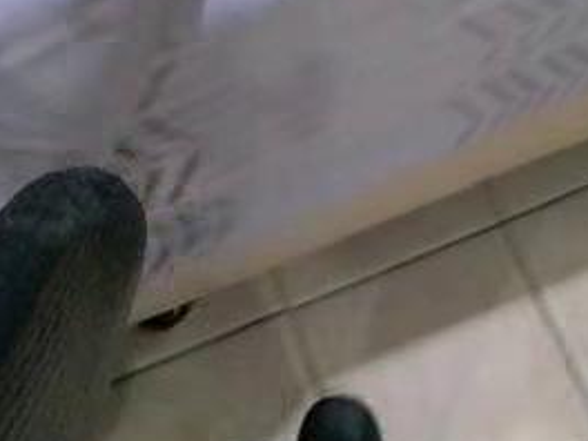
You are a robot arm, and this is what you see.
How much distance separates the camera from the spot at (x=25, y=148)?
1. 29 cm 2. 15 cm
1

Say the depth of the spot at (x=239, y=435).
1. 19 cm 2. 36 cm 3. 67 cm 4. 10 cm
3

Estimate depth: the spot at (x=174, y=381).
1. 279 cm 2. 69 cm 3. 139 cm 4. 563 cm
2

Let me know the depth of the spot at (x=223, y=168).
1. 27 cm 2. 39 cm
2

Which is the more faraway one, the spot at (x=531, y=172) or the spot at (x=99, y=154)?
1. the spot at (x=99, y=154) 2. the spot at (x=531, y=172)
2

